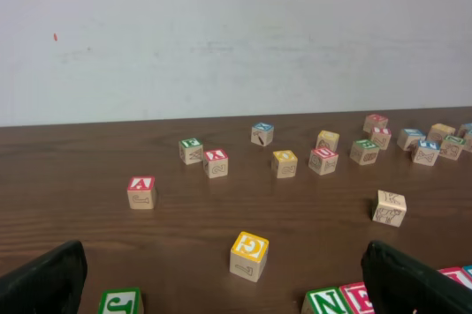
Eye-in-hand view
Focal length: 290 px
[request] To move the cube at (390, 211) closer to the middle of the picture, which way would it have to go, left or right?
[reply] left
[request] If you read the photo like a line of Hebrew text, does the pale block at (323, 160) come before or after the middle?
[reply] before
